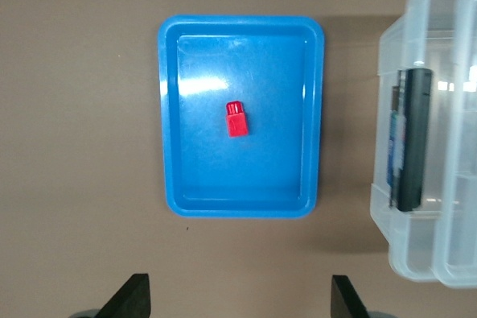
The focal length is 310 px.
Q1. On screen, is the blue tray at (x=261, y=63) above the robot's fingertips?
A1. yes

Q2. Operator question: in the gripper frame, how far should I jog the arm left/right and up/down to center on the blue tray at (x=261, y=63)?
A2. right: 1.3 centimeters; up: 21.9 centimeters

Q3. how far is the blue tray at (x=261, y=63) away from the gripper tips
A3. about 44.0 centimeters

